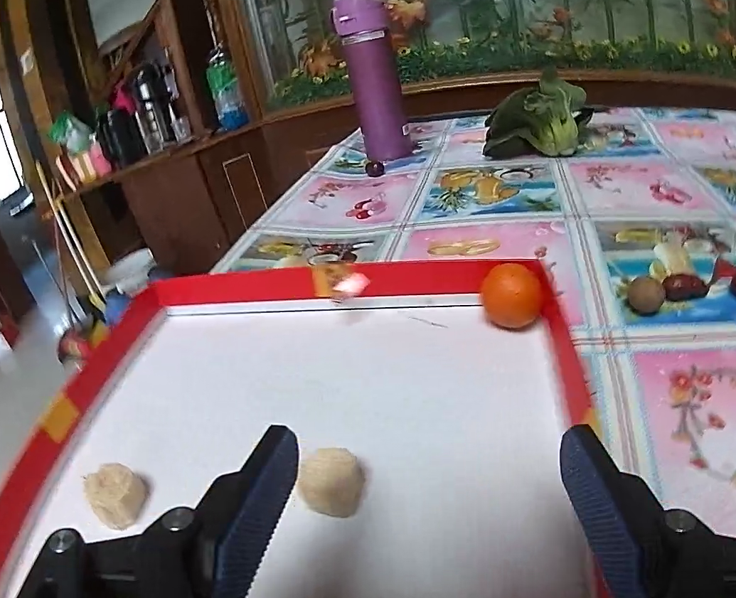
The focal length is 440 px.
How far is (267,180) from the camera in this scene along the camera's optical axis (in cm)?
151.2

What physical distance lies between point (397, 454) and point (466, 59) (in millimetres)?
1370

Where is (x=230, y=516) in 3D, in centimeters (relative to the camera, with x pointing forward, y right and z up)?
(7.5, -2.8, -4.1)

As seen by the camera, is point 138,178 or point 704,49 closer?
point 704,49

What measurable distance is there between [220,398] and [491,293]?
0.15 metres

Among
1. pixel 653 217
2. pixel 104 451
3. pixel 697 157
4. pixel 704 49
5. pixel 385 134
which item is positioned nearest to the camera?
pixel 104 451

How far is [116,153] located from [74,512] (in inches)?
64.34

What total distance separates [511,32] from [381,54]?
0.96 meters

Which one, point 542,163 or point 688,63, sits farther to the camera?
point 688,63

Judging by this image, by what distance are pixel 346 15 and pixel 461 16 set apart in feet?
3.12

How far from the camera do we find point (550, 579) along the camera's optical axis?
114mm

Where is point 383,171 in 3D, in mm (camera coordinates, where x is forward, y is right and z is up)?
(500, 16, 150)

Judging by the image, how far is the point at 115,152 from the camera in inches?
55.73

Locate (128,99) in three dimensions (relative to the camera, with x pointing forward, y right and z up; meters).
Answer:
(1.517, -1.040, 0.840)

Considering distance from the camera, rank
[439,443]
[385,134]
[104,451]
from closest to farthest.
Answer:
1. [439,443]
2. [104,451]
3. [385,134]

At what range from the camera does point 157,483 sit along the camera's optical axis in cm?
18.2

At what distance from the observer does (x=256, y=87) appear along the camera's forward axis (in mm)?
1369

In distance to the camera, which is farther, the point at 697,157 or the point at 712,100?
the point at 712,100

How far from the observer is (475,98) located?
119.4 cm

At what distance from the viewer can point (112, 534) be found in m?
0.16

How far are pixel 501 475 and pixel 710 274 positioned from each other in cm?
20.5

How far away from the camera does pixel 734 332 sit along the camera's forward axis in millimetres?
179

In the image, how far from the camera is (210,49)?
1.39 metres
